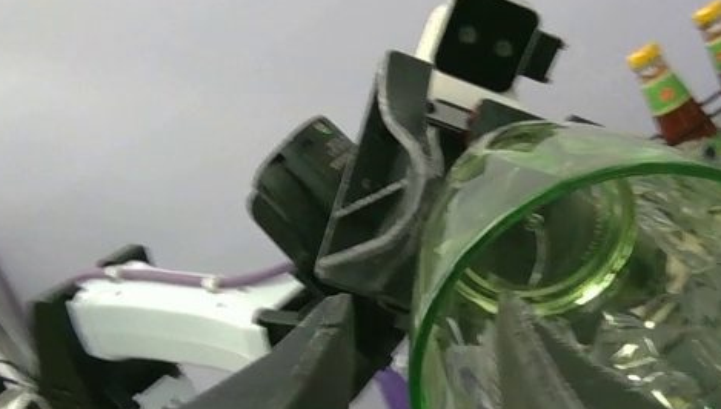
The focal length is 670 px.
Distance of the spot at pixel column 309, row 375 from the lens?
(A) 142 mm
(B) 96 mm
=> B
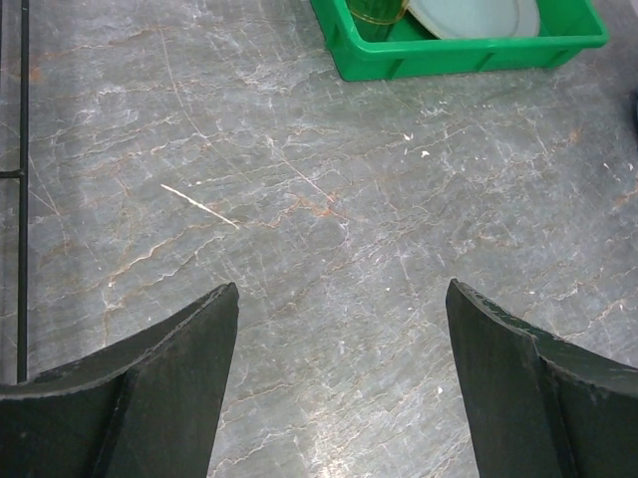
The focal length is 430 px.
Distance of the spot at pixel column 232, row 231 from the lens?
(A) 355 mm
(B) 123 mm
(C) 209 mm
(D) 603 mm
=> A
